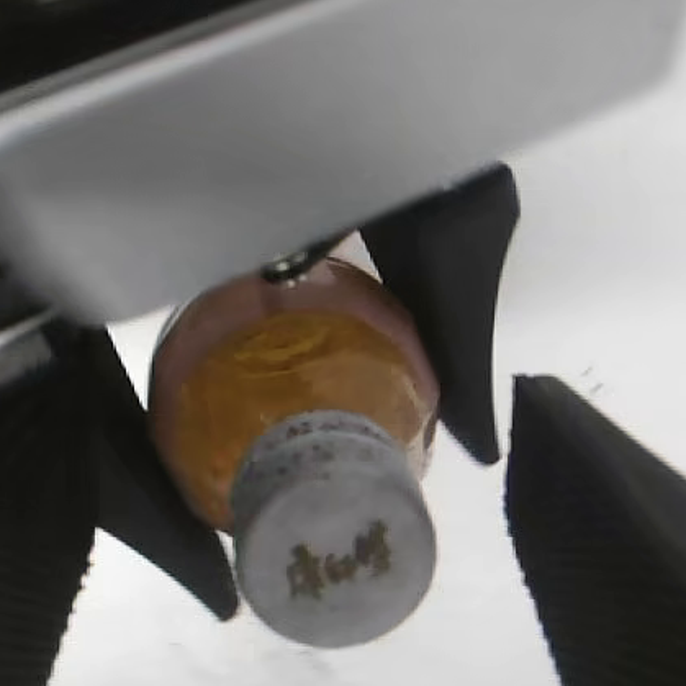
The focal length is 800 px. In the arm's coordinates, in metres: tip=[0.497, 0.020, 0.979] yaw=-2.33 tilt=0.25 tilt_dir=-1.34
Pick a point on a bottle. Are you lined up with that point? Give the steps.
Bottle: at (297, 393)
Where the gripper would land: (308, 442)
Offset right in the image ≈ 0.001 m
Offset up in the image ≈ 0.001 m
Image right, in the arm's axes = (cos(yaw), sin(yaw)) = (cos(-2.33), sin(-2.33)) = (-0.688, -0.725)
Image up, in the arm's axes = (-sin(yaw), cos(yaw)) = (0.725, -0.688)
Move = offset right × image right + offset up × image up = 0.001 × (-0.688, -0.725) + 0.001 × (0.725, -0.688) = (0.000, -0.001) m
Goal = tip + move = (0.497, 0.020) + (0.000, -0.001) = (0.497, 0.019) m
Length of the move = √(0.000² + (-0.001)²) = 0.001 m
Lined up (within 0.02 m)? 0.001 < 0.02, so yes
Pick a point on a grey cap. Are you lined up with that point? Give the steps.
Grey cap: at (333, 529)
Where the gripper would land: (308, 442)
Offset right in the image ≈ 0.001 m
Offset up in the image ≈ -0.009 m
Image right, in the arm's axes = (cos(yaw), sin(yaw)) = (cos(-2.33), sin(-2.33)) = (-0.688, -0.725)
Image up, in the arm's axes = (-sin(yaw), cos(yaw)) = (0.725, -0.688)
Move = offset right × image right + offset up × image up = 0.001 × (-0.688, -0.725) + (-0.009) × (0.725, -0.688) = (-0.007, 0.005) m
Goal = tip + move = (0.497, 0.020) + (-0.007, 0.005) = (0.490, 0.025) m
Length of the move = √((-0.007)² + 0.005²) = 0.009 m
Lined up (within 0.02 m)? 0.009 < 0.02, so yes
